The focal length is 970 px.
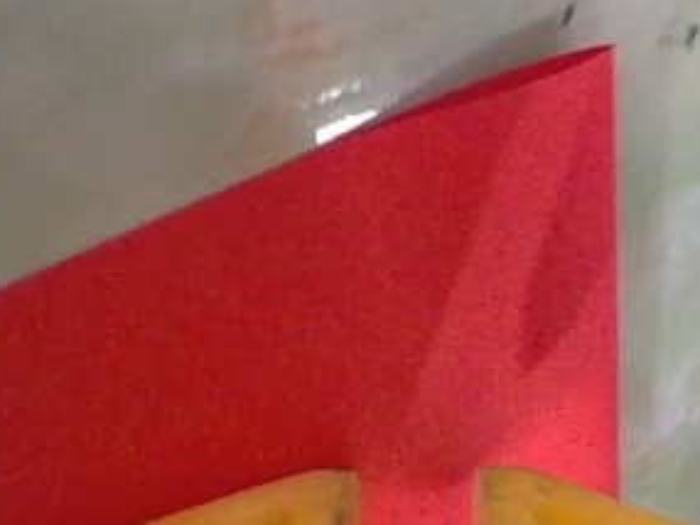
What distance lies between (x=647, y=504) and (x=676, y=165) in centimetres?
5.2

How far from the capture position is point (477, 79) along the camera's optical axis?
7.9cm

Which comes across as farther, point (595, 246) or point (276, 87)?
point (595, 246)

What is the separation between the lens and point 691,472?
0.431 ft

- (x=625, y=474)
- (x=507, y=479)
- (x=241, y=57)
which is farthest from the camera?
(x=625, y=474)

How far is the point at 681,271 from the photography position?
0.108 metres

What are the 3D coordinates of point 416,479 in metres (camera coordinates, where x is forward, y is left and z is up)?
(0.097, -0.007, -0.021)

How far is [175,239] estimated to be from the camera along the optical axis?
7.1cm

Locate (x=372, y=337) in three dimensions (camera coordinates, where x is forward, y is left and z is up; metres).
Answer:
(0.085, -0.002, -0.006)

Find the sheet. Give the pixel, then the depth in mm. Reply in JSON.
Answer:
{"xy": [232, 349], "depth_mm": 78}

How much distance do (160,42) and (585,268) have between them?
0.049 meters

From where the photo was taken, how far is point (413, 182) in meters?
0.079

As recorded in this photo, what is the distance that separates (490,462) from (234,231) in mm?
43

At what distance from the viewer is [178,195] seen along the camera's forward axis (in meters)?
0.070

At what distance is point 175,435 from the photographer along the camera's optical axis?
80mm

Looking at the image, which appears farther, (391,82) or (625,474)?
(625,474)

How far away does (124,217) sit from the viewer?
2.72 inches
